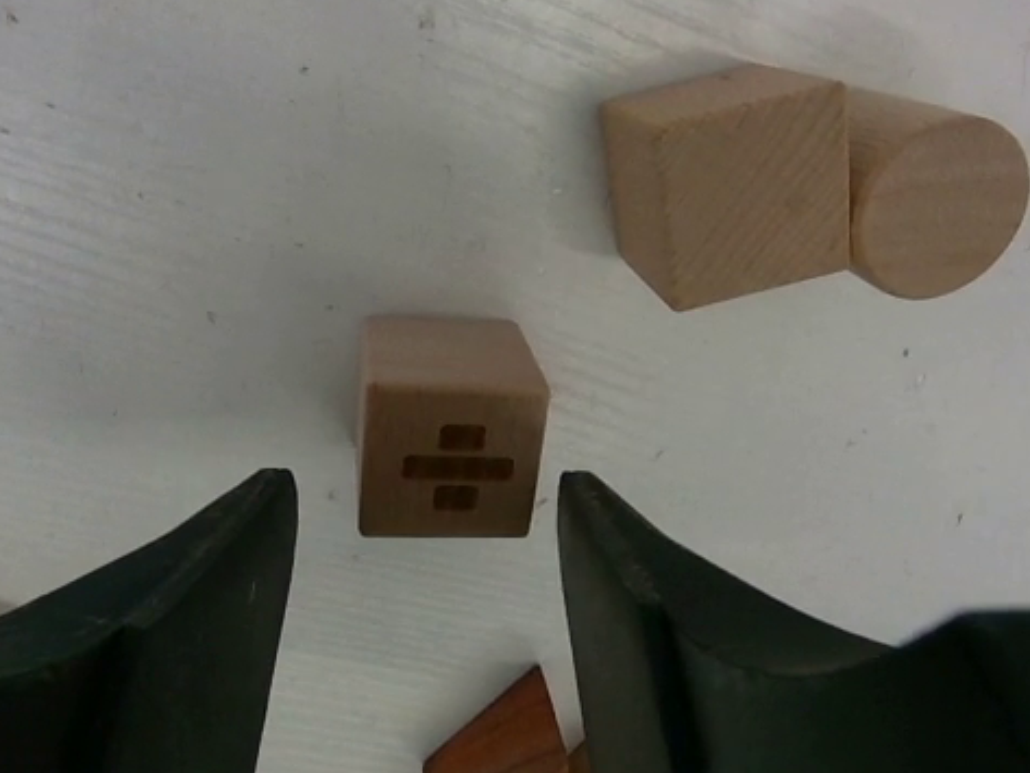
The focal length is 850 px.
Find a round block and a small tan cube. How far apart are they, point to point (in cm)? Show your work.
Round block: pixel (941, 179), depth ≈ 13.1 cm
Small tan cube: pixel (454, 393), depth ≈ 13.5 cm
Gap in the image plane ≈ 8.3 cm
Depth gap = 13.5 - 13.1 = 0.4 cm
Total distance = sqrt(gap in the image plane^2 + depth gap^2) = sqrt(8.3^2 + 0.4^2) = 8.3 cm
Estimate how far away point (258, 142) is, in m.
0.144
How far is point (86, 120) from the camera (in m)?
0.139
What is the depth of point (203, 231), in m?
0.150
